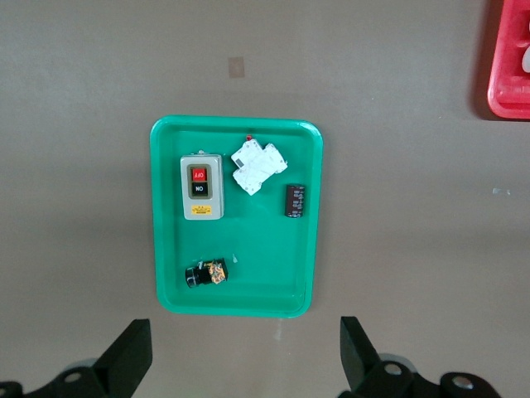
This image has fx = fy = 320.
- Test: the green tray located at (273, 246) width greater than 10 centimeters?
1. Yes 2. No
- 1
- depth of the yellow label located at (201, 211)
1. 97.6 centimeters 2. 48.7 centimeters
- 2
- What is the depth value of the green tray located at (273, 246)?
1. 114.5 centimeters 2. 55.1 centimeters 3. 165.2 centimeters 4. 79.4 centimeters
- 2
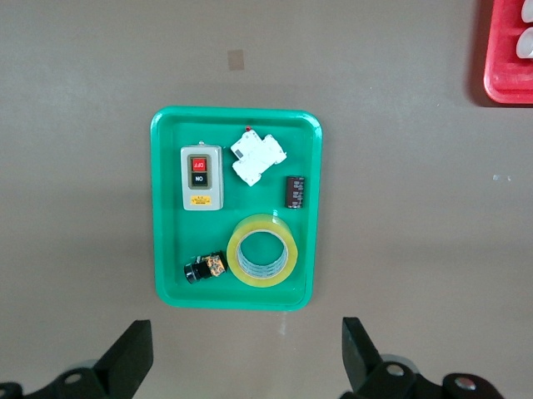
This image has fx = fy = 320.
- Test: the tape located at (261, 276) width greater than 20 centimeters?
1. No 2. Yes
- 1
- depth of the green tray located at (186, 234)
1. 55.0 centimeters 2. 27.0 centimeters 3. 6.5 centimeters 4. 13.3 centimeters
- 1
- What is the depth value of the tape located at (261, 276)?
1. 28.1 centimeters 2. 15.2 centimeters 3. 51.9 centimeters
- 3
